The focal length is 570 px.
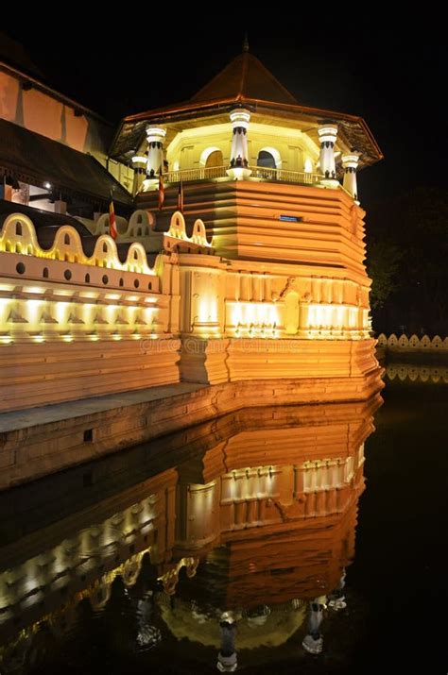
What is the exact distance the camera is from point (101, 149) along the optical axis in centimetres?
2466

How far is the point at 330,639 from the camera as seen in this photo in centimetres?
549

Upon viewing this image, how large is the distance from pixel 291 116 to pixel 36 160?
28.5ft

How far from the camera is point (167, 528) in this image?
816 cm

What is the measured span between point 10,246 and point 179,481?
540cm

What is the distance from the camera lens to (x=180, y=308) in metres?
16.3

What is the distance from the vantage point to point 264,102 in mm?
18438

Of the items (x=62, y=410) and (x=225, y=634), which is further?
(x=62, y=410)

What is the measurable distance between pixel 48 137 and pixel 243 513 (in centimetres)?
1791

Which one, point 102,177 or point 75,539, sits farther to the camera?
point 102,177

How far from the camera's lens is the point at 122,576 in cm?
665

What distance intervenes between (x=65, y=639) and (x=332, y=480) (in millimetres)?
6496

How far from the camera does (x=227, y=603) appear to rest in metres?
6.16

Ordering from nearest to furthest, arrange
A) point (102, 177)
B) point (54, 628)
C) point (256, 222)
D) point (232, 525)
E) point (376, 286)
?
1. point (54, 628)
2. point (232, 525)
3. point (256, 222)
4. point (102, 177)
5. point (376, 286)

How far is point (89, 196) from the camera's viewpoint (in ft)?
65.2

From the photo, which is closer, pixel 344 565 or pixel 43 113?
pixel 344 565

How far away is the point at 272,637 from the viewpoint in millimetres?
5527

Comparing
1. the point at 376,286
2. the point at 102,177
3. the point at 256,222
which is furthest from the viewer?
the point at 376,286

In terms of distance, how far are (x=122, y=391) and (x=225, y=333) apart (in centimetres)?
483

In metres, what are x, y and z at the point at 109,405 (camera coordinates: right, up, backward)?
(-2.30, -1.36, -11.38)

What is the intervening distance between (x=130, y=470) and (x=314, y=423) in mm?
6644

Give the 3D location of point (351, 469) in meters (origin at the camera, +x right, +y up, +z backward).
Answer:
(2.56, -2.67, -11.47)

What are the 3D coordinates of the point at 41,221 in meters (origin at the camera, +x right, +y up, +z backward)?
(-5.09, 3.24, -15.84)
